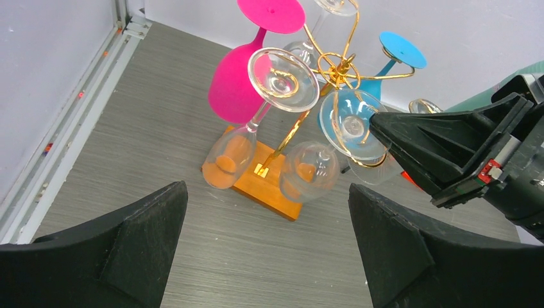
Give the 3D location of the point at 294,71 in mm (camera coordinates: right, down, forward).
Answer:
(21, -77, 258)

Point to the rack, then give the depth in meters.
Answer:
(333, 67), 0.320 meters

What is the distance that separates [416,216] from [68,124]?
0.615m

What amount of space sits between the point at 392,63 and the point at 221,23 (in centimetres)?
47.6

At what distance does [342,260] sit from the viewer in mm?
561

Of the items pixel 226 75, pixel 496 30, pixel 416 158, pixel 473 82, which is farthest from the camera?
pixel 473 82

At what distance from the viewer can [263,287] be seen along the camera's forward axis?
48.6 centimetres

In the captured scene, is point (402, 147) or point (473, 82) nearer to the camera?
point (402, 147)

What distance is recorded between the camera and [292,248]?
1.759ft

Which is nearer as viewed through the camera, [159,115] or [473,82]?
[159,115]

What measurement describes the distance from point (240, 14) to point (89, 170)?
1.573ft

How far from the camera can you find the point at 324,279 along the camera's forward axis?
530 millimetres

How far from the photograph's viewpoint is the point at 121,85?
574 mm

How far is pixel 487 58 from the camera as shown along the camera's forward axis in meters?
0.697

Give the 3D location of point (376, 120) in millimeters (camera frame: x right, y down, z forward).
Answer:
(89, -29, 236)

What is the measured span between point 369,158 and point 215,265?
349 millimetres

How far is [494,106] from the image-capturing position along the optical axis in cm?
22.3

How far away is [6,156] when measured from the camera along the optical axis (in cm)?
43.2
